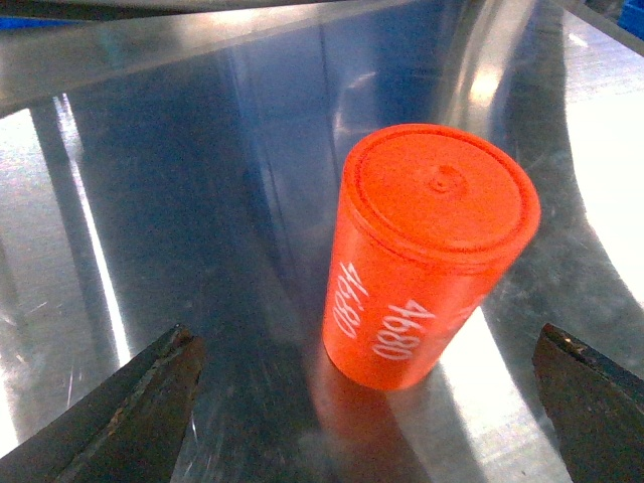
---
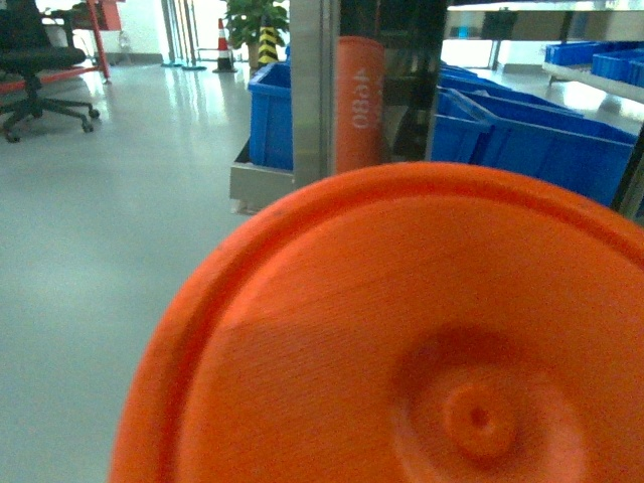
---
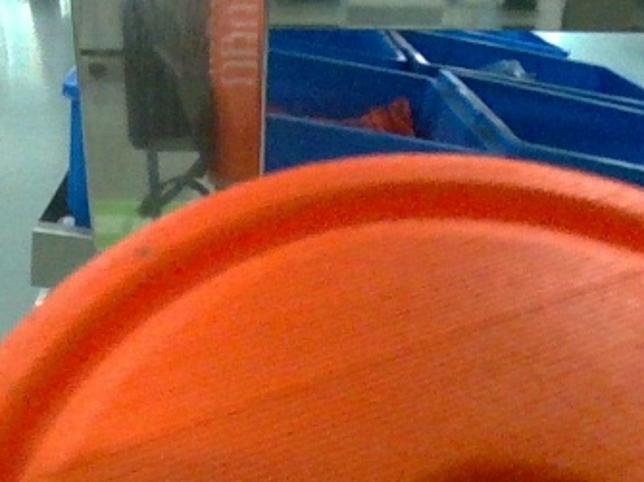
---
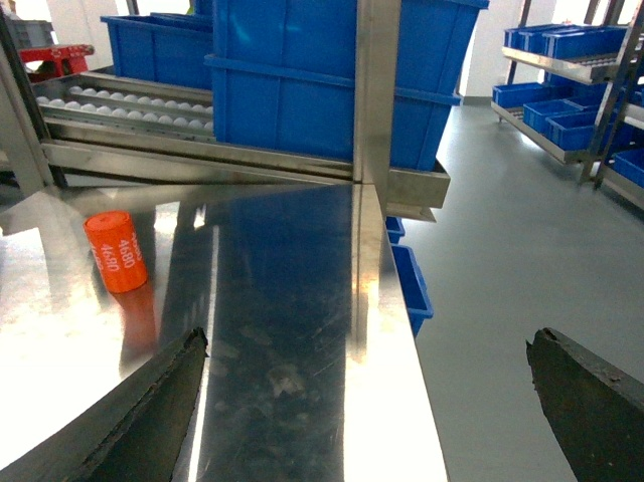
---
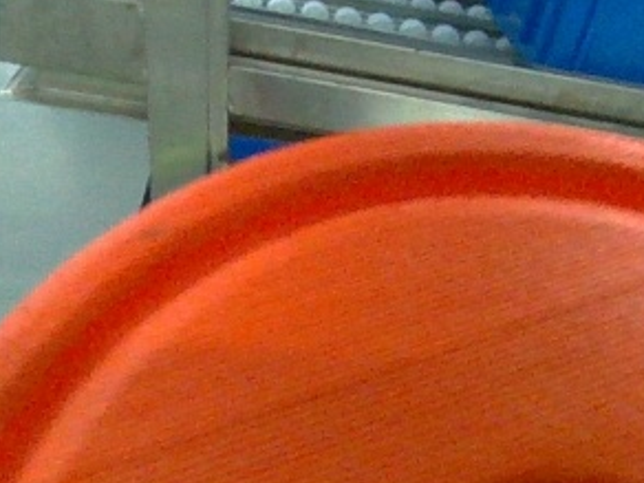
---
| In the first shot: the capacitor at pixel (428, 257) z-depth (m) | 0.087 |
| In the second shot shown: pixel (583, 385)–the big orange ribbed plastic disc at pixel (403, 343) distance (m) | 0.039 |
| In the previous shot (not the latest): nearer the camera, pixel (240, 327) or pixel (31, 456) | pixel (31, 456) |
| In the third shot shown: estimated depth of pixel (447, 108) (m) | 1.061 |
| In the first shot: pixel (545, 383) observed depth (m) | 0.098 |
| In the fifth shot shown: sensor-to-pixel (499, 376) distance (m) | 0.084 |
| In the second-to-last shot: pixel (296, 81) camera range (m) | 0.754 |
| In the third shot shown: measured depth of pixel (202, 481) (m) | 0.074 |
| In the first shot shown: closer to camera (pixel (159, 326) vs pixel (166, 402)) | pixel (166, 402) |
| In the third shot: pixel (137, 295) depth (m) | 0.090 |
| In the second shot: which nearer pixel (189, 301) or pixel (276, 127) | pixel (189, 301) |
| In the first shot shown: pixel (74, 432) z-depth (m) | 0.065 |
